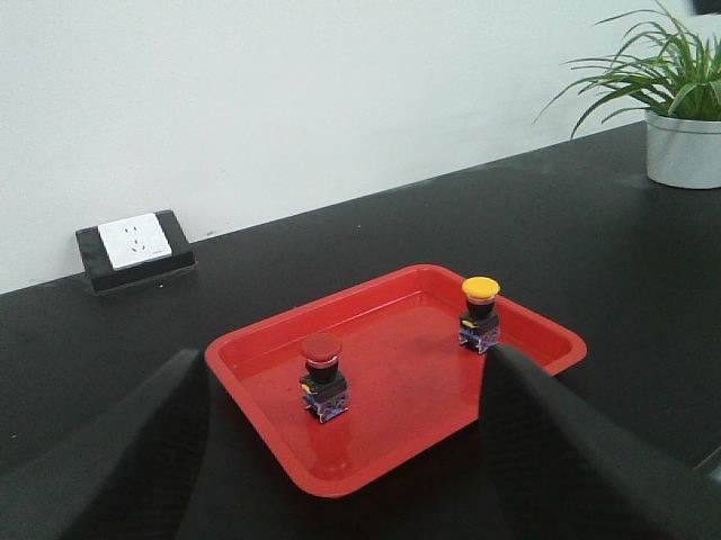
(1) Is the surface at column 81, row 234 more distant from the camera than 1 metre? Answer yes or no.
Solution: No.
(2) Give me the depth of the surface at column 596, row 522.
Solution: Approximately 7.2 centimetres.
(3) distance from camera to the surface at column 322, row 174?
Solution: 105.2 centimetres from the camera.
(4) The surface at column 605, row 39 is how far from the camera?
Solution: Somewhere near 135.9 centimetres.
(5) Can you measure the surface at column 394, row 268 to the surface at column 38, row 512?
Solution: Best guess: 76.2 centimetres.
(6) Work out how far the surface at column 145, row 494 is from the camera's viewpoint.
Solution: 8.3 centimetres.
